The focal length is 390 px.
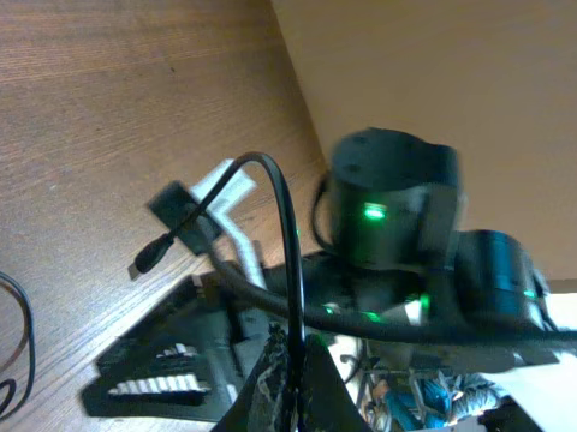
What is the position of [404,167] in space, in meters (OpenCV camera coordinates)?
(0.057, -0.024, 0.191)

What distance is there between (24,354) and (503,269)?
1.275 ft

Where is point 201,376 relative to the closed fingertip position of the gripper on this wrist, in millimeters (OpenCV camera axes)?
(-48, 49, 109)

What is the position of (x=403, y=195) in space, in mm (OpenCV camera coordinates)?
(54, -10, 181)

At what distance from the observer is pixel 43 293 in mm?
370

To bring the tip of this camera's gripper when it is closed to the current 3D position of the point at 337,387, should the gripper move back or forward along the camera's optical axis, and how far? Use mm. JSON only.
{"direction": "back", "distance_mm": 27}

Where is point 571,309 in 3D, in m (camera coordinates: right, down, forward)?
(0.661, 0.217, 0.876)

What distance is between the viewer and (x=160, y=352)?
0.662 ft

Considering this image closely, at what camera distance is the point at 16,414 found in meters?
0.335

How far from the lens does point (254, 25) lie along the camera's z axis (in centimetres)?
79.4

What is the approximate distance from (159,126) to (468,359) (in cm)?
46.0

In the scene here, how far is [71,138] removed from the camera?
1.373ft

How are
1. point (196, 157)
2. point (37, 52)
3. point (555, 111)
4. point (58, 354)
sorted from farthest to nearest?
point (555, 111)
point (196, 157)
point (37, 52)
point (58, 354)

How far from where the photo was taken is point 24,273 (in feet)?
1.178

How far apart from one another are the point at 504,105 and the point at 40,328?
84.2cm

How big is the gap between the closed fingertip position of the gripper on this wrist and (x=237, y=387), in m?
0.127

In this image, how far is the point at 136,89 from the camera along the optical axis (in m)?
0.506

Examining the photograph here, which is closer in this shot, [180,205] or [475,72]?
[180,205]

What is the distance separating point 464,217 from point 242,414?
0.928 meters

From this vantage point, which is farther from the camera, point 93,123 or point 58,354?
point 93,123

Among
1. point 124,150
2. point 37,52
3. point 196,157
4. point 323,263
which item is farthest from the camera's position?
point 196,157

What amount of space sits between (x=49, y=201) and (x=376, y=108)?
693 millimetres

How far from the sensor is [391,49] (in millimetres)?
818

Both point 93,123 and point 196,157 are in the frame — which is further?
point 196,157

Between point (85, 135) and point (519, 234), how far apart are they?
0.861 m

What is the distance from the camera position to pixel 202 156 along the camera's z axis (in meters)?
0.592

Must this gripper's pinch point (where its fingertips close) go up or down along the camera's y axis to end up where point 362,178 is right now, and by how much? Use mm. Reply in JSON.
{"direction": "up", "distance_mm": 52}
